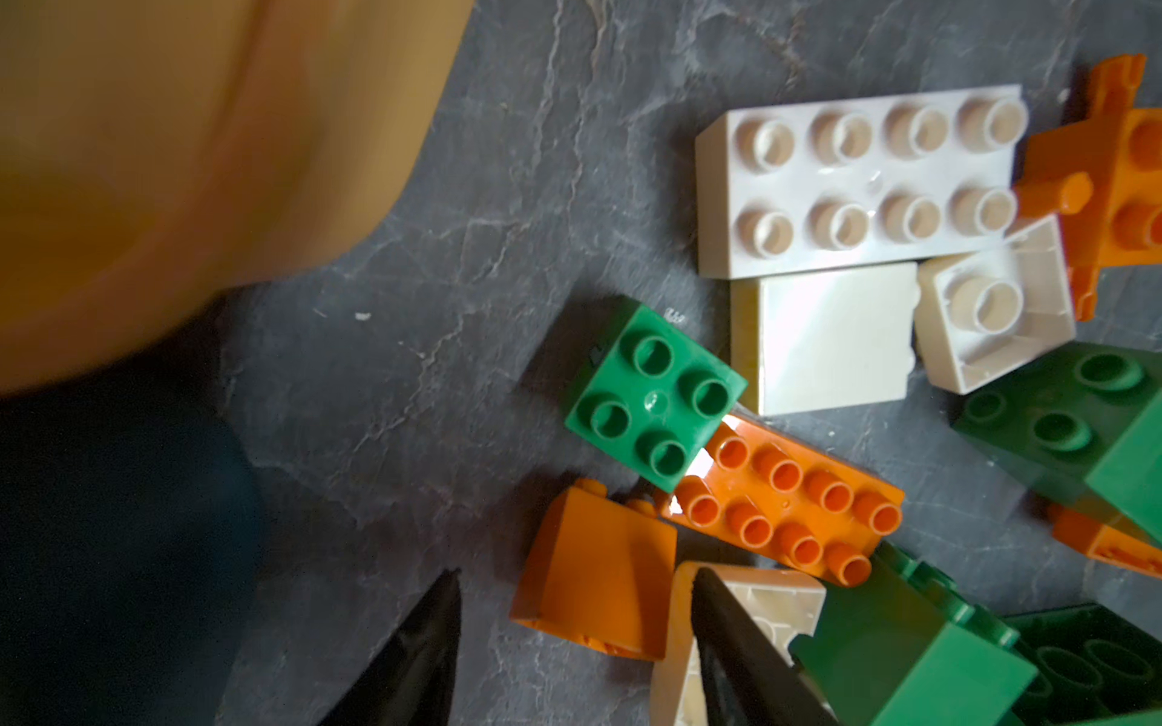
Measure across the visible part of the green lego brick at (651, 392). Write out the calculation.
Physical size: about 3.1 cm
Endpoints: (611, 455), (688, 337)
Size in the image = sqrt((688 - 611)^2 + (455 - 337)^2) = 141 px
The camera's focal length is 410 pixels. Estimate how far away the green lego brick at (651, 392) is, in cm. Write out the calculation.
Depth = focal length * physical size / size in the image = 410 * 3.1 / 141 = 9.0 cm
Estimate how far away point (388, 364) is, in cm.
10.6
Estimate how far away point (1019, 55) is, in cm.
10.2
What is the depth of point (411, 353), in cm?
10.6
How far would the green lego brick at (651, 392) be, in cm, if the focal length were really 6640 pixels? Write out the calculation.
Depth = focal length * physical size / size in the image = 6640 * 3.1 / 141 = 146.0 cm
